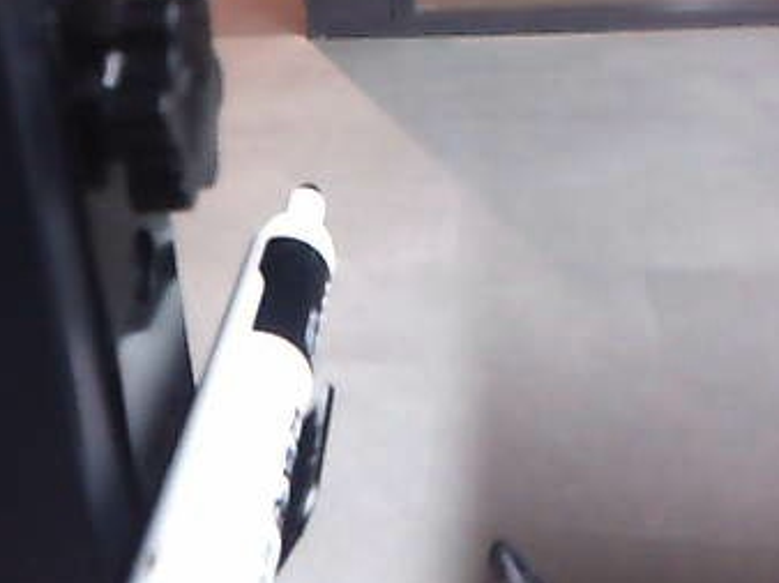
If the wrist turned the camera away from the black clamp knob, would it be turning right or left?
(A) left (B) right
B
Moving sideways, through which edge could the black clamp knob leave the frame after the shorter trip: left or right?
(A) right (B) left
B
